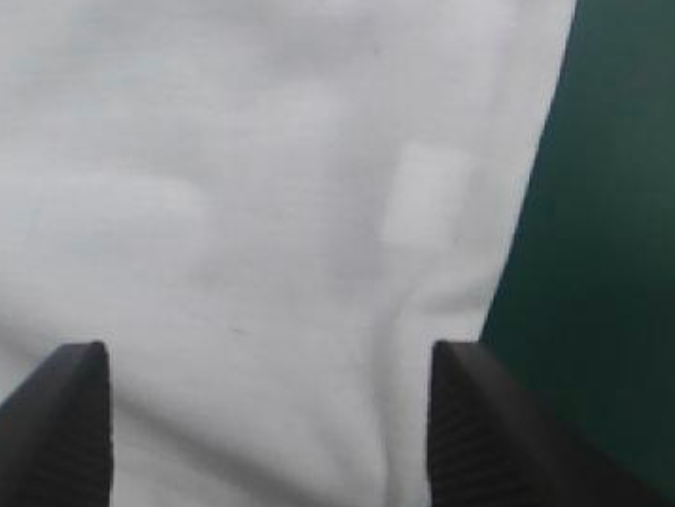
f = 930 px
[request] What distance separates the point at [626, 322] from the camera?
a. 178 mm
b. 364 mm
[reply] a
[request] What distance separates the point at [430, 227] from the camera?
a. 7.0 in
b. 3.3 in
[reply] a
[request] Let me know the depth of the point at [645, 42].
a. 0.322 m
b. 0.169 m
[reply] b
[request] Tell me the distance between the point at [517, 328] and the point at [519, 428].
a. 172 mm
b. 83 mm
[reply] b
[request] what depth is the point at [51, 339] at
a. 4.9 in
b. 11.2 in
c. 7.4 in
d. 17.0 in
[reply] c
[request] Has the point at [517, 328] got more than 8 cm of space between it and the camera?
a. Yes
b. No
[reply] a
